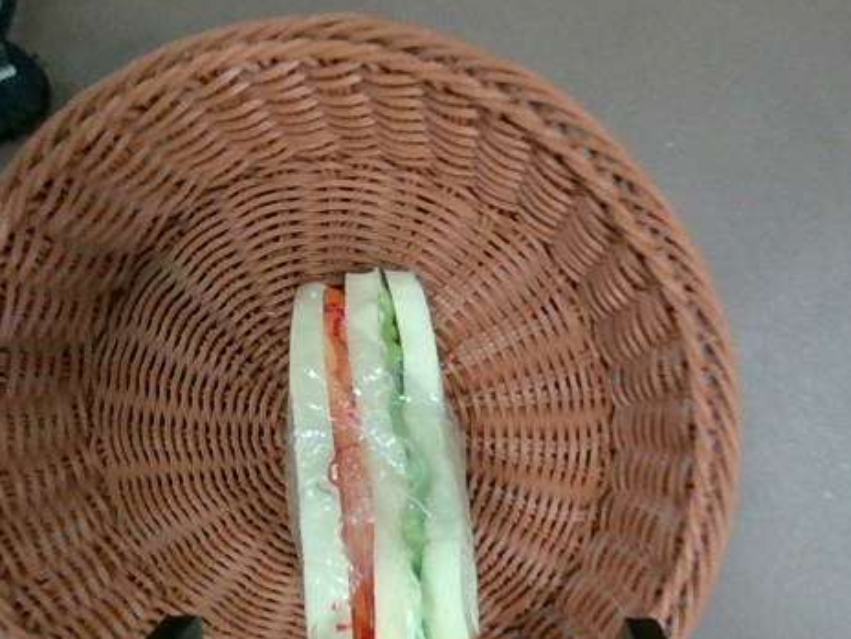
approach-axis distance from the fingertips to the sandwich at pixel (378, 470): 2.1 in
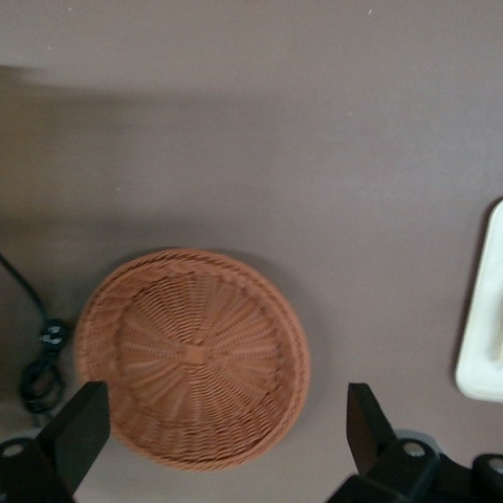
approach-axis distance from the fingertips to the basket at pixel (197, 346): 13.9 in
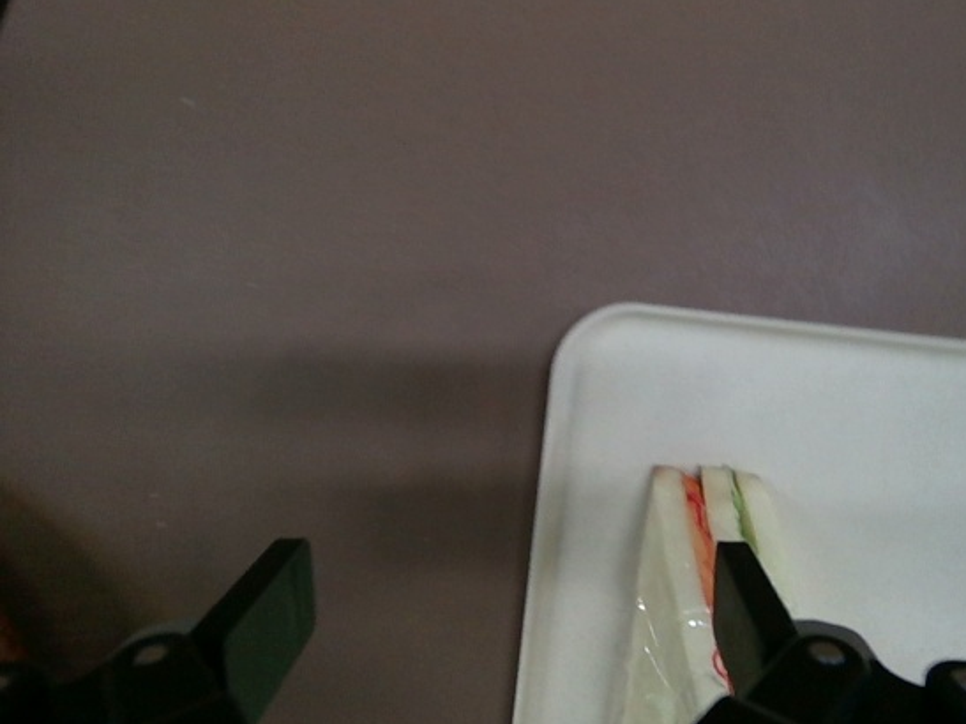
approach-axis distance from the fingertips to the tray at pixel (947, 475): 5.0 in
